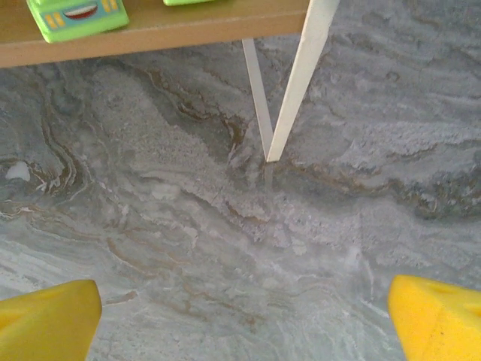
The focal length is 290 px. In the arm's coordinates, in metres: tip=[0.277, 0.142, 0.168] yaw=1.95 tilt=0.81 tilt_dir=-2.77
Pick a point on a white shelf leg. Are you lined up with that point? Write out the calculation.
White shelf leg: at (321, 10)
Where the gripper would land, going straight down: (243, 292)
Offset right in the picture ≈ 0.031 m
Offset up in the picture ≈ 0.102 m
Picture right, in the arm's axes = (cos(yaw), sin(yaw)) = (cos(1.95), sin(1.95)) = (-0.370, 0.929)
Picture up, in the arm's axes = (-sin(yaw), cos(yaw)) = (-0.929, -0.370)
Move = offset right × picture right + offset up × picture up = 0.031 × (-0.370, 0.929) + 0.102 × (-0.929, -0.370) = (-0.106, -0.009) m
Goal = tip + move = (0.277, 0.142) + (-0.106, -0.009) = (0.171, 0.133) m
Distance to move = √((-0.106)² + (-0.009)²) = 0.106 m
Lined up (within 0.02 m)? 0.106 ≥ 0.02, so no
